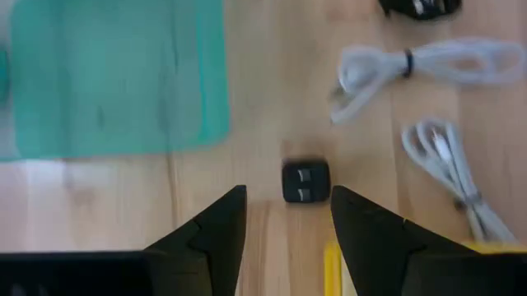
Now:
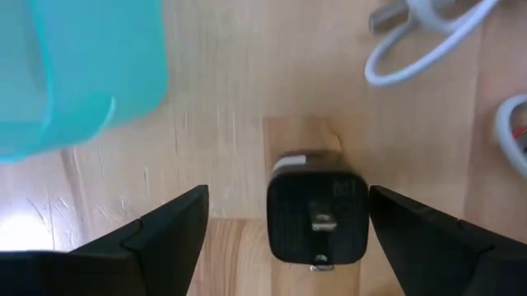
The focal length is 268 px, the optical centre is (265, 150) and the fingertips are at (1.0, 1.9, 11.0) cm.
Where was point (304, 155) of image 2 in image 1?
[302, 158]
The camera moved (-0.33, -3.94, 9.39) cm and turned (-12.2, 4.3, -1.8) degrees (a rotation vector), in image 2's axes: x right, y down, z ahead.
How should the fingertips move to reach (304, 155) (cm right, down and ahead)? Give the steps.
Match in image 1: (302, 158)
Lens distortion: small
Without the rotation = (302, 158) rotated by (12.2, -4.3, 1.8) degrees = (283, 101)
Shift in y = 101 - 155 = -54 px
Pixels from centre = 101 - 150 = -49 px
Depth = (focal length * move down - pixels from centre * move ahead) / shift = (268 * (-3.94) - (-49) * 9.39) / (-54) = (-1055.92 - (-460.11)) / (-54) = -595.81 / (-54) = 11.0 cm
Right of the camera = (x - centre x) * depth / focal length = (304 - 265) * 11.0 / 268 = 1.6 cm
Down from the camera = (y - centre y) * depth / focal length = (155 - 150) * 11.0 / 268 = 0.2 cm
From the fingertips = (right, down, depth) - fingertips = (1.6, 0.2, 11.0) - (1.0, 1.9, 11.0) = (0.6, -1.7, 0.0) cm
Would closing now pinch that exact spot? maybe
